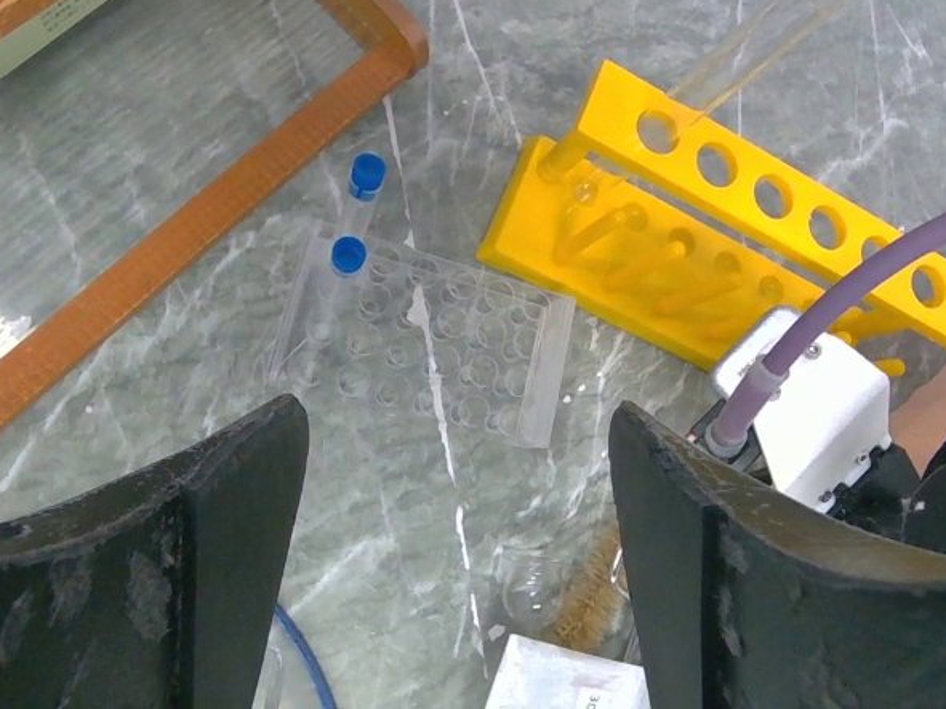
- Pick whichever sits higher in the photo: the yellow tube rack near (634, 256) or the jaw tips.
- The yellow tube rack near (634, 256)
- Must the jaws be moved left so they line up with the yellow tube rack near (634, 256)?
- Nope
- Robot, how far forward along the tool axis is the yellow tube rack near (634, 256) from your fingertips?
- 0.190 m
